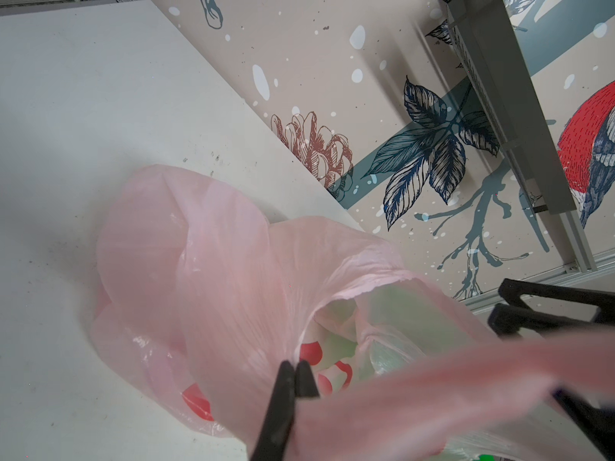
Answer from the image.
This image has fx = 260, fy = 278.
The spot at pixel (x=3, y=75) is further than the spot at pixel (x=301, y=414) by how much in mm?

141 millimetres

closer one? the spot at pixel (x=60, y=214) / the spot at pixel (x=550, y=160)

the spot at pixel (x=60, y=214)

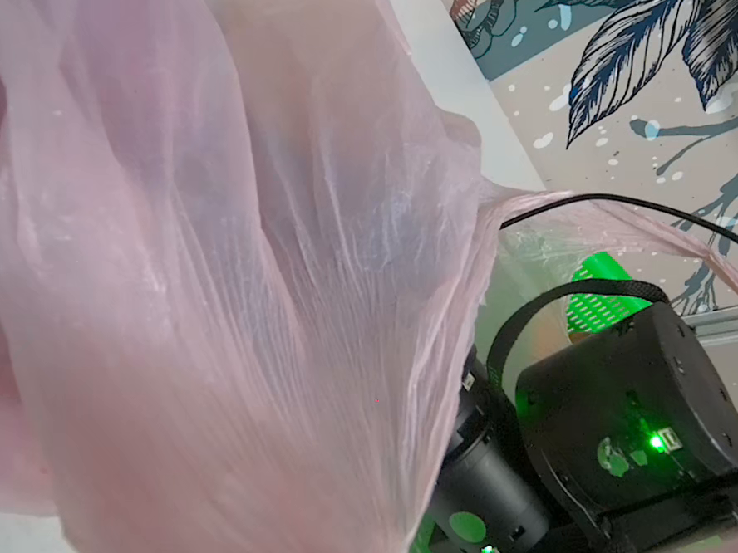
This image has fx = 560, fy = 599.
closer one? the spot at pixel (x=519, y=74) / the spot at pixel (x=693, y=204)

the spot at pixel (x=519, y=74)

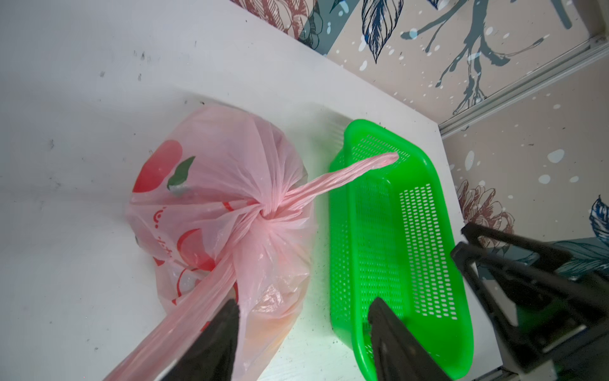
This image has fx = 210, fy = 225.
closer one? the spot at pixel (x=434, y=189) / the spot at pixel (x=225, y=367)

the spot at pixel (x=225, y=367)

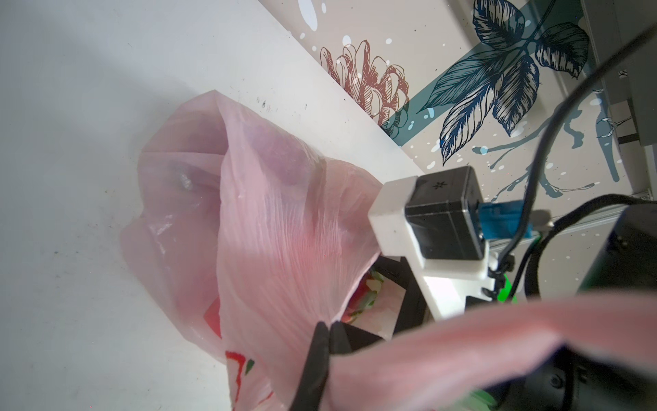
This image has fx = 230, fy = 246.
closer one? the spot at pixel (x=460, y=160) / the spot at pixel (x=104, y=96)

the spot at pixel (x=104, y=96)

